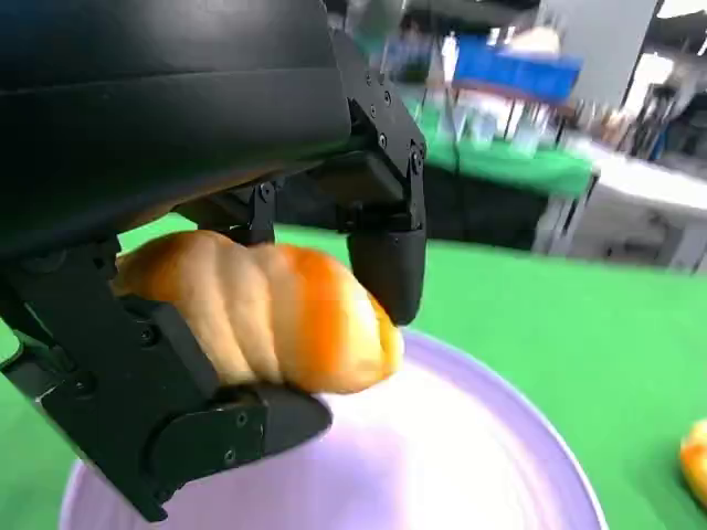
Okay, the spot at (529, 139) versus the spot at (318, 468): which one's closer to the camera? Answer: The spot at (318, 468), it seems.
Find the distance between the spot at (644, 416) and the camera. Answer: Its depth is about 0.26 m.
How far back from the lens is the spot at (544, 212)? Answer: Estimated at 0.84 m.
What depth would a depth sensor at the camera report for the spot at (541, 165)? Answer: It's about 0.79 m away.
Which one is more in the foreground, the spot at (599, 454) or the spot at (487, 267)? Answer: The spot at (599, 454) is closer to the camera.
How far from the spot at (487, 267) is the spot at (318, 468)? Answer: Close to 0.32 m.
